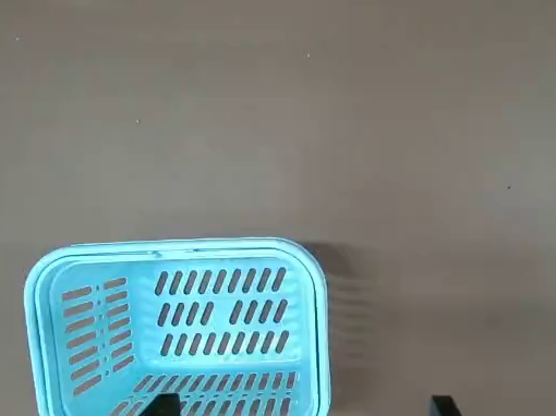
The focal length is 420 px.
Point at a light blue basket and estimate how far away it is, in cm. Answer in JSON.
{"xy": [217, 321], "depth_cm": 62.9}
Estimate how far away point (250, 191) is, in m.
0.607
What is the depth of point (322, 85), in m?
0.588
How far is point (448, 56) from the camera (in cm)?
57.9
